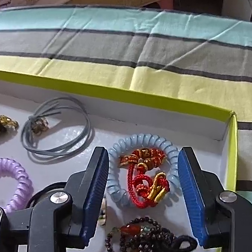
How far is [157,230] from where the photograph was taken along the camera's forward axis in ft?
0.372

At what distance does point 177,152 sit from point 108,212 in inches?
2.35

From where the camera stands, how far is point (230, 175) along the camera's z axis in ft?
0.383

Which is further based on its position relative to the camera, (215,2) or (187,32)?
(215,2)

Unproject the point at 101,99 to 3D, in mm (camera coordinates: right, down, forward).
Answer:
(-18, -19, 167)

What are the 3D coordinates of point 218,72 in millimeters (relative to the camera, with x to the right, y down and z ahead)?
(87, -49, 198)

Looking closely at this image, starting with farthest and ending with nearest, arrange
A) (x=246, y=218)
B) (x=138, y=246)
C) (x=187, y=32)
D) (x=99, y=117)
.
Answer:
(x=187, y=32) → (x=99, y=117) → (x=138, y=246) → (x=246, y=218)

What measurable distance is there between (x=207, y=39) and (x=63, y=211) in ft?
0.732

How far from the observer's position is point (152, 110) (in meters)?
0.157

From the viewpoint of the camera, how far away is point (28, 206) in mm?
143

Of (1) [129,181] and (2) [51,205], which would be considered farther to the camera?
(1) [129,181]

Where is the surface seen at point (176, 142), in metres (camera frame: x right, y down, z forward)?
(0.035, 0.012, 0.160)

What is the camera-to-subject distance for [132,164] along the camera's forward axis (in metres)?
0.151

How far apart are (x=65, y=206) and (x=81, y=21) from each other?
0.834ft

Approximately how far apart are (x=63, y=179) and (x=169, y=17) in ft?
0.720

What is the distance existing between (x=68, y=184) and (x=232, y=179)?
8.4 cm

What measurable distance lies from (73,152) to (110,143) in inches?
1.13

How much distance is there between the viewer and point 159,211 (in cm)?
13.7

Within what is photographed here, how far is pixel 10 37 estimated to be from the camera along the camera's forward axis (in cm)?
27.8

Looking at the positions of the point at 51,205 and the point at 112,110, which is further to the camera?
the point at 112,110

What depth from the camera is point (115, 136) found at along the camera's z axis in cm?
17.0

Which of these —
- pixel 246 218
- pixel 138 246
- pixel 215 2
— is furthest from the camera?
pixel 215 2

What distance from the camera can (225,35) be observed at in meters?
0.228
